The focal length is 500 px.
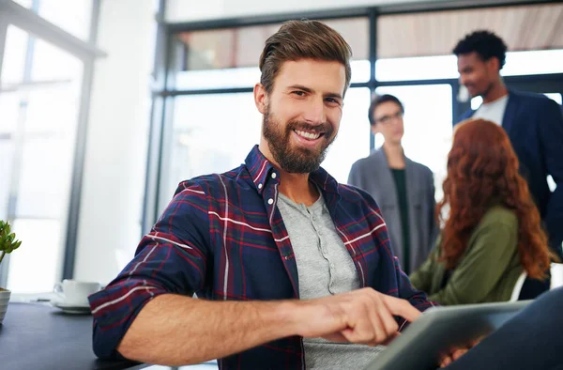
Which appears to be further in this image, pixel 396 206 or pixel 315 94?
pixel 396 206

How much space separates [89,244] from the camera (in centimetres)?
434

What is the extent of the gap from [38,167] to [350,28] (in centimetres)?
282

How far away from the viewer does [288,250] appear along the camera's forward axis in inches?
42.1

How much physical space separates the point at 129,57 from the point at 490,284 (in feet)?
12.3

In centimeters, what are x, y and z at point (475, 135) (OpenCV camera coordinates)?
(78, -20, 201)

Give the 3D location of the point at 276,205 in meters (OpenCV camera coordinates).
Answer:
(-0.01, 0.05, 1.13)

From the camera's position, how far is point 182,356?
2.33 ft

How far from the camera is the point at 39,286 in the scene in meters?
4.04

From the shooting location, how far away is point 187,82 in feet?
15.1

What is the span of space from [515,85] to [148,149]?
10.3 feet

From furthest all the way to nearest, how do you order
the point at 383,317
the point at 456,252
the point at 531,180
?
the point at 531,180 → the point at 456,252 → the point at 383,317

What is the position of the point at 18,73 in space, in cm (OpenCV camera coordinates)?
(-197, -83, 371)

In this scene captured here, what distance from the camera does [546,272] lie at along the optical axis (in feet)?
7.25

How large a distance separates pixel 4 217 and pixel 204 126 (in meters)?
1.78

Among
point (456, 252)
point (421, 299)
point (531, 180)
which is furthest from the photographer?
point (531, 180)

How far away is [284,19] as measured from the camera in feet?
14.6

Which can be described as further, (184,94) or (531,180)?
(184,94)

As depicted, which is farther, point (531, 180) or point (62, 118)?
point (62, 118)

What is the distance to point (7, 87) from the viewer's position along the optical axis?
142 inches

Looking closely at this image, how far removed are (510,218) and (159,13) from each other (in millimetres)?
3925

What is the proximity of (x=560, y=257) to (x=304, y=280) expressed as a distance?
235 cm

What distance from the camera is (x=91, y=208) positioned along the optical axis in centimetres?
436
